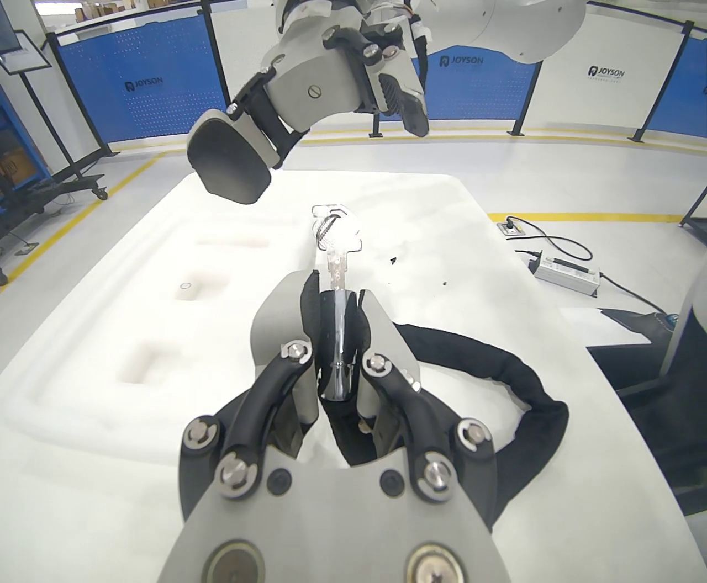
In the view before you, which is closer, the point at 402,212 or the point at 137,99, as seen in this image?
the point at 402,212

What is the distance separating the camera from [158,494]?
0.566ft

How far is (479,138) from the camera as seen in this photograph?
2.608m

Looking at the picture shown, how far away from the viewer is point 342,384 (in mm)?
108

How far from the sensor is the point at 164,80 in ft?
7.647

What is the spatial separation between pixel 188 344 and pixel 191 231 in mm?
192

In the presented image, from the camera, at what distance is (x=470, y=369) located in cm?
23.3

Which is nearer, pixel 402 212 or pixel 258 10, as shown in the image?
pixel 402 212

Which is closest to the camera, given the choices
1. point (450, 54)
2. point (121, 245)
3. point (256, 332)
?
point (256, 332)

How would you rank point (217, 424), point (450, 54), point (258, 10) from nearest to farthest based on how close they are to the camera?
point (217, 424) → point (258, 10) → point (450, 54)

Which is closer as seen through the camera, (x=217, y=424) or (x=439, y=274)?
(x=217, y=424)

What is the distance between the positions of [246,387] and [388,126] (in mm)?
3182

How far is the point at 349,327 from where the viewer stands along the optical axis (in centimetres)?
11.2

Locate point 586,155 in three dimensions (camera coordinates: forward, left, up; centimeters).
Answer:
(227.5, -229.9, 130.5)

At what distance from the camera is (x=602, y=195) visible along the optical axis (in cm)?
176.3

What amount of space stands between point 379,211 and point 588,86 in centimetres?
353.5

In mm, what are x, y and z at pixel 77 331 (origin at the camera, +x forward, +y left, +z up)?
(226, 237, -32)

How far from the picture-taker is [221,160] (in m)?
0.157

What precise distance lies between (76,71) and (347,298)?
3.935 metres

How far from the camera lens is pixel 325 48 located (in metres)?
0.140

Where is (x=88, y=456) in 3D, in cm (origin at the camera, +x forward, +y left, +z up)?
(18.7, 19.2, -12.3)

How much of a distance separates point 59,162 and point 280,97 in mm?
3482

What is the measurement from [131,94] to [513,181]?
3.564 meters
